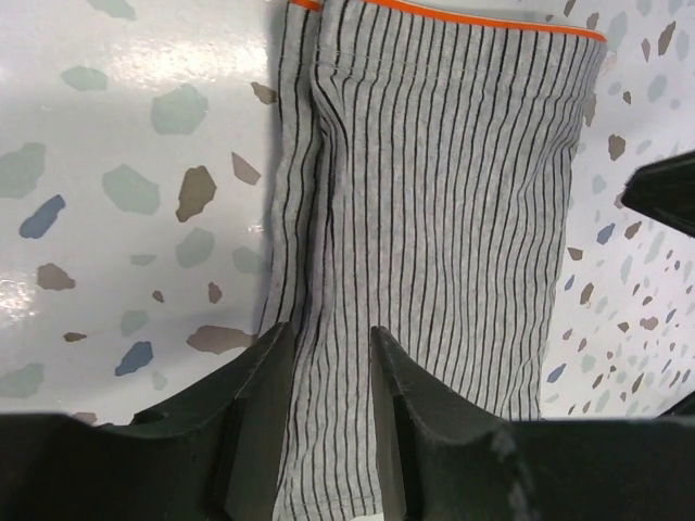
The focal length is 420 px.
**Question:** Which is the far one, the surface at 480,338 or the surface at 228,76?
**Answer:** the surface at 480,338

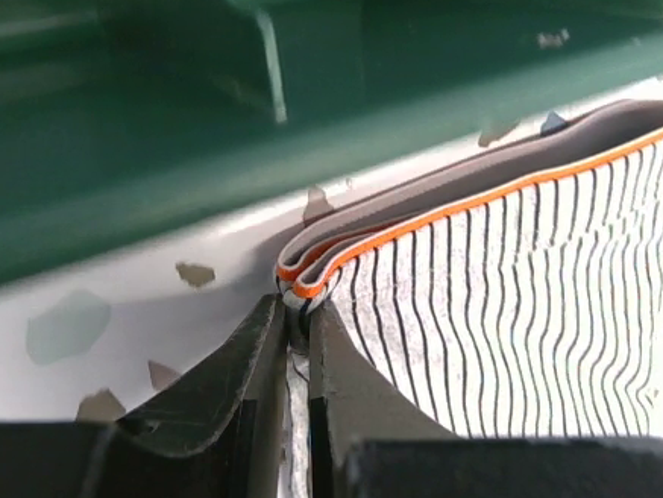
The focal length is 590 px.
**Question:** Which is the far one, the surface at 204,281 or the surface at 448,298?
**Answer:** the surface at 448,298

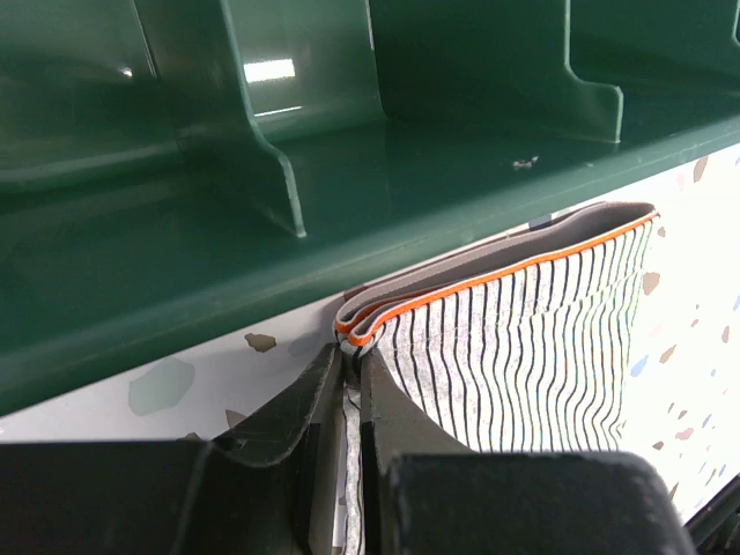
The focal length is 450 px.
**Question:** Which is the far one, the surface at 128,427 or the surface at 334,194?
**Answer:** the surface at 128,427

